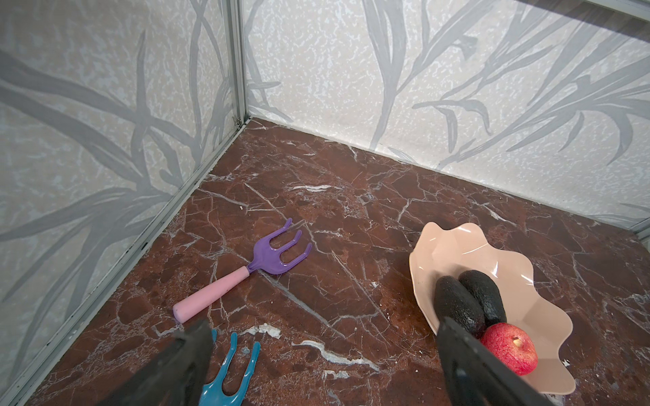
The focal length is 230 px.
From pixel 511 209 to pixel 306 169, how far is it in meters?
0.54

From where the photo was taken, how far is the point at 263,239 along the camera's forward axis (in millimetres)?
397

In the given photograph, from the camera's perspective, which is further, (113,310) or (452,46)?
(452,46)

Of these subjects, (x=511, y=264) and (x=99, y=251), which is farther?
(x=511, y=264)

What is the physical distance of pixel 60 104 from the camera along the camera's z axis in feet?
0.85

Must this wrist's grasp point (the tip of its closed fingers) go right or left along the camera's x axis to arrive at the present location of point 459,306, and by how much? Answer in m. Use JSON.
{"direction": "right", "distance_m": 0.200}

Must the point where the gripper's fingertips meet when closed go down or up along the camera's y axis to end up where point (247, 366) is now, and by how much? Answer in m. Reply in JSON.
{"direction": "down", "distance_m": 0.143}

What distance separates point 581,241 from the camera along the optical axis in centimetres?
56.6

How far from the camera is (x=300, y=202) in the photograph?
0.47 m

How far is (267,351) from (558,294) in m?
0.57

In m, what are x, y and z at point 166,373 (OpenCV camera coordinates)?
(-0.048, 0.049, 0.069)

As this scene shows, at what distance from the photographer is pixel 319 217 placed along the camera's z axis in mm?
460

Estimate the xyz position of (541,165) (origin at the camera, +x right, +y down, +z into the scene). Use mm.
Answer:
(583, -92, 607)

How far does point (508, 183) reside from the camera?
2.159 ft

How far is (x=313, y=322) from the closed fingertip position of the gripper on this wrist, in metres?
0.27

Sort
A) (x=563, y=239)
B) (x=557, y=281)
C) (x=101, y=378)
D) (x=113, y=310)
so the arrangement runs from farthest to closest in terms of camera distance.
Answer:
1. (x=563, y=239)
2. (x=557, y=281)
3. (x=113, y=310)
4. (x=101, y=378)

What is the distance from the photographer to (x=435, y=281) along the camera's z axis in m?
0.41

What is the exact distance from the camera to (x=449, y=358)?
8.4 cm

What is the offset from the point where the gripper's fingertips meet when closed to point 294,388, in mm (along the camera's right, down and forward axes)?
(-36, 169, 193)

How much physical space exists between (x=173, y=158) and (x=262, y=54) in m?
0.31

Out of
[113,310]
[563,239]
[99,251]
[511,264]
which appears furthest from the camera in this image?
[563,239]

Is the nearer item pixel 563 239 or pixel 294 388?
pixel 294 388

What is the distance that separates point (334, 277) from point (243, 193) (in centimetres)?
23.9

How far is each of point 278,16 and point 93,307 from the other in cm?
60.2

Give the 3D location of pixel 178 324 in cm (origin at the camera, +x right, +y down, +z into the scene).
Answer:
(-19.4, 15.4, 30.5)

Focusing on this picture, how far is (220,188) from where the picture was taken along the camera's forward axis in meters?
0.46

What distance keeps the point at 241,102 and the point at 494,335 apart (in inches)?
27.52
